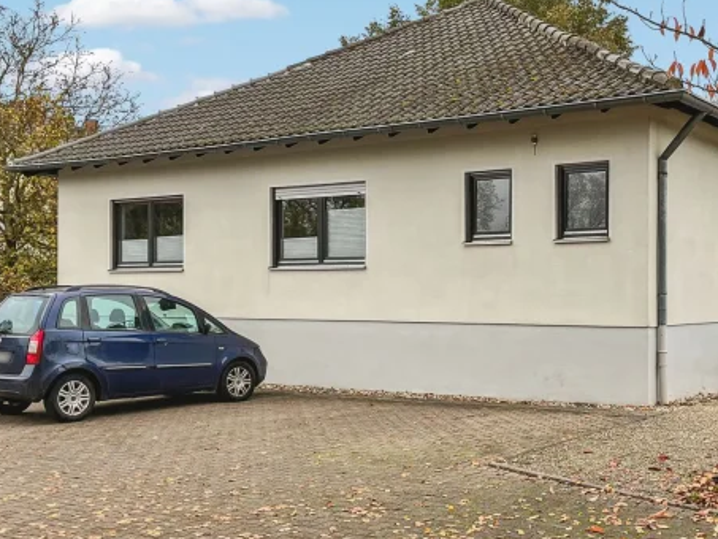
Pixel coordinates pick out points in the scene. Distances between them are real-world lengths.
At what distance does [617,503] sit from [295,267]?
9.83m

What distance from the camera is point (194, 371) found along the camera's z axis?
1381 cm

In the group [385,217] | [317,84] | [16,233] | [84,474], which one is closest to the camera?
[84,474]

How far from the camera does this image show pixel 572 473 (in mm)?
8252

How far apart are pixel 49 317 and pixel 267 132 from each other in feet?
17.3

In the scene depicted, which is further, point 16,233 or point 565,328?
point 16,233

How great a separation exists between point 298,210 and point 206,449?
275 inches

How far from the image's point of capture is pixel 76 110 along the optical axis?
2899 cm

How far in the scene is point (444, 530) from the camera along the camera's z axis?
6.40 meters

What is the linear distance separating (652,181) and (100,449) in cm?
771

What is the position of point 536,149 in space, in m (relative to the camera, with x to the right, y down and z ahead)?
(2.53, -1.70, 13.68)

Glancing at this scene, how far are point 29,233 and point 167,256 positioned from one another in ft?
33.4

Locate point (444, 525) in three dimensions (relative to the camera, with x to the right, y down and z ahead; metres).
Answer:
(0.58, 1.75, 6.53)

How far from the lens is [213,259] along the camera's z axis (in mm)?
17358

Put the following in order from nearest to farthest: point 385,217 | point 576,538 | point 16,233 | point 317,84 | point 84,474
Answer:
point 576,538, point 84,474, point 385,217, point 317,84, point 16,233

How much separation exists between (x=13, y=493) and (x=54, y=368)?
14.2ft

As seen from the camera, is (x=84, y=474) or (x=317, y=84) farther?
(x=317, y=84)

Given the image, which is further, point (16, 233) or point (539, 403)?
point (16, 233)

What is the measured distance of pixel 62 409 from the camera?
1233 cm

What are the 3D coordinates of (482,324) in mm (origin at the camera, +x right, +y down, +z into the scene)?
(1824, 806, 14159)

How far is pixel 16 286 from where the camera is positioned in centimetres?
2561

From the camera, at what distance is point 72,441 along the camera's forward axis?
10.8 meters

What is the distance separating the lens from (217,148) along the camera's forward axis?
1651cm
